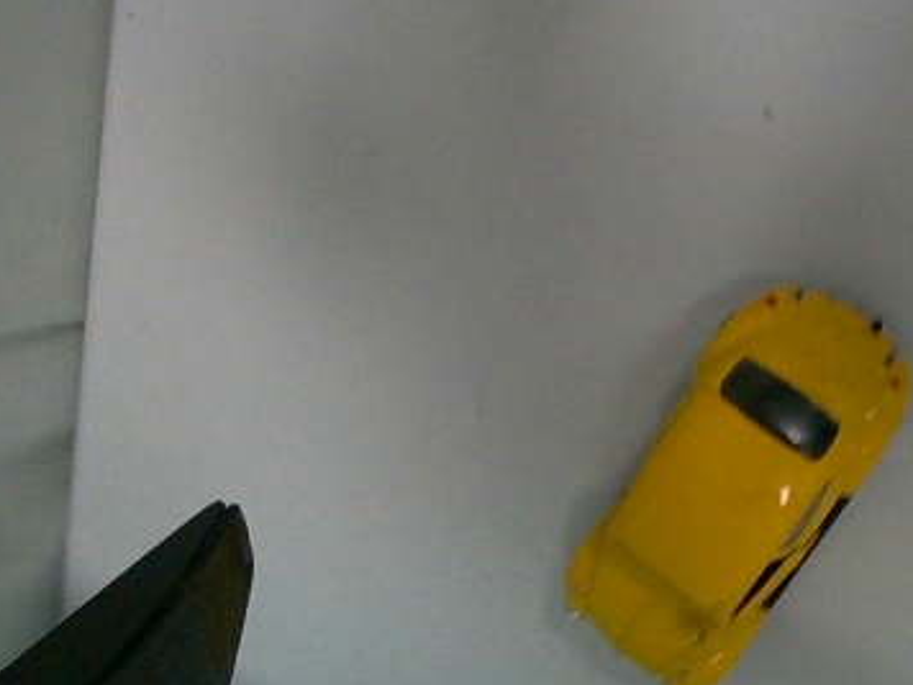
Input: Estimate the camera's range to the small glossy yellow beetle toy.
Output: 21.6 centimetres
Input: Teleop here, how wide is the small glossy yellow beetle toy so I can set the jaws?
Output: 4.3 centimetres
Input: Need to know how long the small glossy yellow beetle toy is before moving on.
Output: 10.0 centimetres
